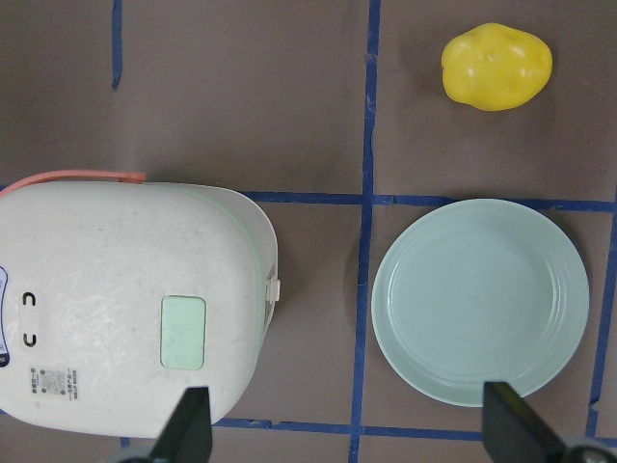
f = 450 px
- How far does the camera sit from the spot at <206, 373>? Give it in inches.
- 10.7 in.
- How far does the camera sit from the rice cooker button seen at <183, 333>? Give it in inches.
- 10.5 in.
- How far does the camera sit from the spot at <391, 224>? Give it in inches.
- 17.2 in.
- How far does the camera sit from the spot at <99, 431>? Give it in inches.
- 11.3 in.
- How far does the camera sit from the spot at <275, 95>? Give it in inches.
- 16.8 in.
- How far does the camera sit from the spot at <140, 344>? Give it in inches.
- 10.6 in.
